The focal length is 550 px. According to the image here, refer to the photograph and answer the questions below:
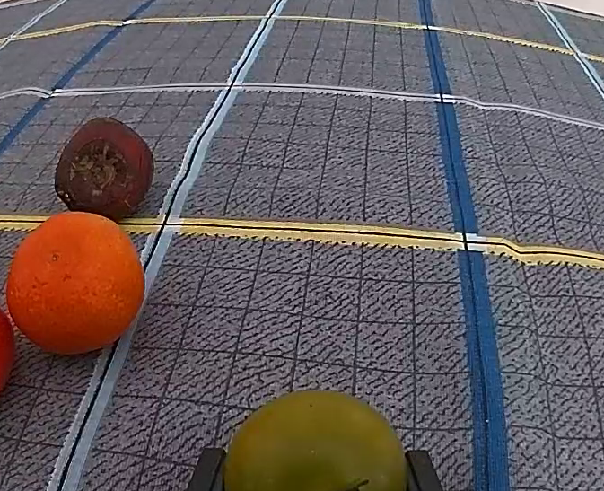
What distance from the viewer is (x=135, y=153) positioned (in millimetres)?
185

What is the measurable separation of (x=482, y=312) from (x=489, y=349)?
1.4 centimetres

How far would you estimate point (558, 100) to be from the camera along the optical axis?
0.877ft

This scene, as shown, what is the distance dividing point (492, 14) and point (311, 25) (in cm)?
14.2

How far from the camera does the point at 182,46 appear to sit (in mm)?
316

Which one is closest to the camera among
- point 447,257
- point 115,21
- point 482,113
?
point 447,257

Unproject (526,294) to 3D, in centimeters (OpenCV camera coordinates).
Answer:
(7.1, 1.4, 16.3)

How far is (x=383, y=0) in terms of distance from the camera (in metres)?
0.38

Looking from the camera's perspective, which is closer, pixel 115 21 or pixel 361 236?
pixel 361 236

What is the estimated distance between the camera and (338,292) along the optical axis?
0.17 meters

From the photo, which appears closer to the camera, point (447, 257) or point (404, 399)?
point (404, 399)

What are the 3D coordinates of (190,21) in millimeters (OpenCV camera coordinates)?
(-75, -155, 350)

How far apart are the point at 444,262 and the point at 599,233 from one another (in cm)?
6.8

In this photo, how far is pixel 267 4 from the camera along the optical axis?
0.37 meters

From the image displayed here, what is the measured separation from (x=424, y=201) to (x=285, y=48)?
0.512ft

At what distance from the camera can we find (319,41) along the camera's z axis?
1.025ft

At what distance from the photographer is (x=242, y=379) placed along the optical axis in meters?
0.14

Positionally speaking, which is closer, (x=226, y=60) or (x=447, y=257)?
(x=447, y=257)

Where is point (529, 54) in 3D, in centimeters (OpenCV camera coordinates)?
(14.2, -12.6, 31.6)

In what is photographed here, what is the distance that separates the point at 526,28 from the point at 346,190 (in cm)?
25.4

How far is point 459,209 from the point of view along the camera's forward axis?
19.5cm

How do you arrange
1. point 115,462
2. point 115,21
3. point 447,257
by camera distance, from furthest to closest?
point 115,21 > point 447,257 > point 115,462

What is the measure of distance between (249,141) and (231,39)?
126 millimetres
